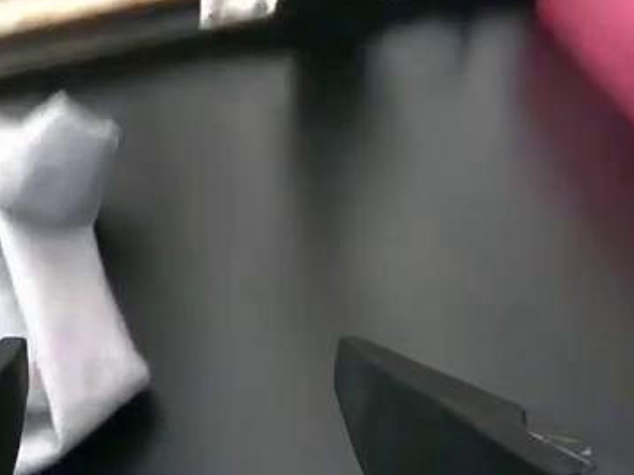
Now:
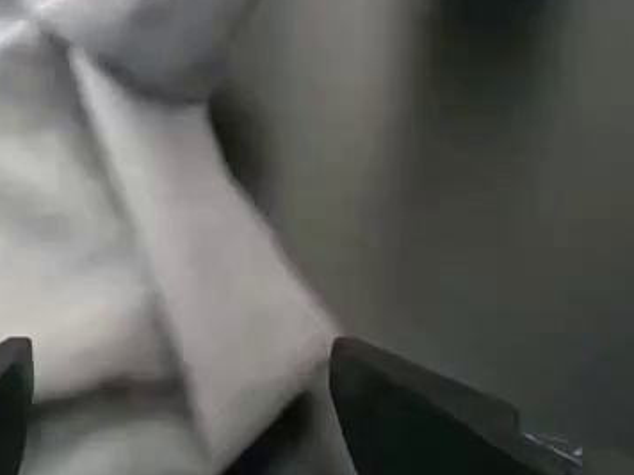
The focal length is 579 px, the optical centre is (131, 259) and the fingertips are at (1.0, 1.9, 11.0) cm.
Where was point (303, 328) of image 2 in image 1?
[122, 368]
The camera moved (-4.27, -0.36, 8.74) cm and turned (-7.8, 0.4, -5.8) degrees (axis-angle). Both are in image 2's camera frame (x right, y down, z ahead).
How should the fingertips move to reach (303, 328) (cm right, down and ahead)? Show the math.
In image 1: (122, 368)
Lens distortion: small
Corrected for the turn = (122, 368) rotated by (7.8, -0.4, 5.8) degrees = (111, 286)
Disparity in x = 111 − 303 = -192 px
Pixels from centre = 111 − 131 = -20 px
Depth = (focal length × move right − pixels from centre × move ahead) / disparity = (579 × (-4.27) − (-20) × 8.74) / (-192) = (-2472.33 − (-174.8)) / (-192) = -2297.53 / (-192) = 12.0 cm
Right of the camera = (x − centre x) × depth / focal length = (303 − 131) × 12.0 / 579 = 3.6 cm
Down from the camera = (y − centre y) × depth / focal length = (328 − 259) × 12.0 / 579 = 1.4 cm
From the fingertips = (right, down, depth) − fingertips = (3.6, 1.4, 12.0) − (1.0, 1.9, 11.0) = (2.6, -0.5, 1.0) cm
Would the fingertips close on that exact spot? maybe
